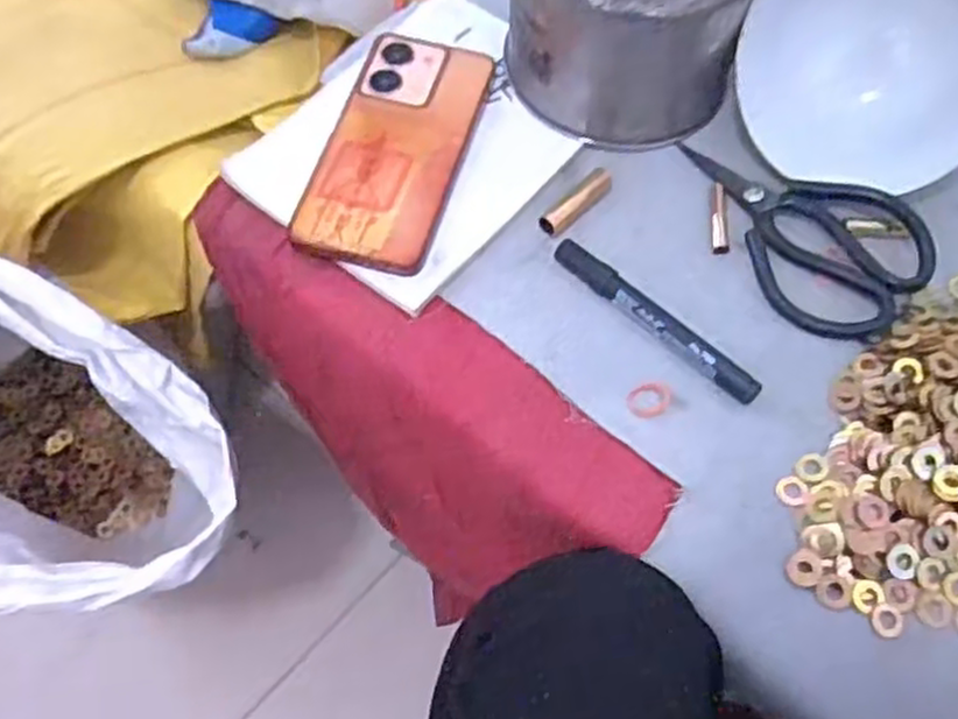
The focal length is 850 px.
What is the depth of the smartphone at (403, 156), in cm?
50.7
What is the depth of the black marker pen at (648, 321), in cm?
47.3
